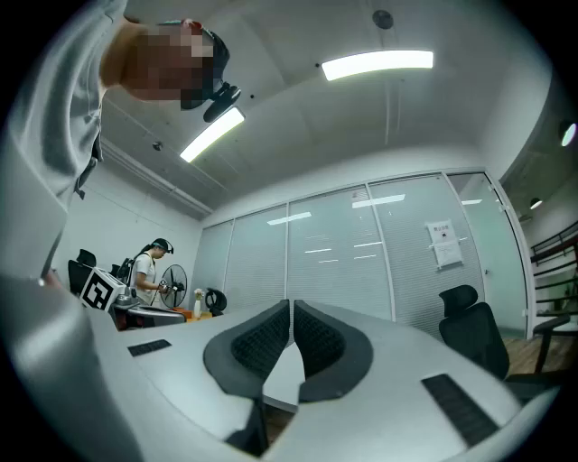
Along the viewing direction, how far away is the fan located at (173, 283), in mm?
about 2031 millimetres
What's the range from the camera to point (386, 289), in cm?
about 113.3 centimetres
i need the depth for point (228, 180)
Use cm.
about 324.5 centimetres
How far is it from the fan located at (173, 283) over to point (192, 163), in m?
about 2.330 metres
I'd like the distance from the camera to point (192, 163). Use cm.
about 214.2 centimetres
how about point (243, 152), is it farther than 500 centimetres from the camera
no
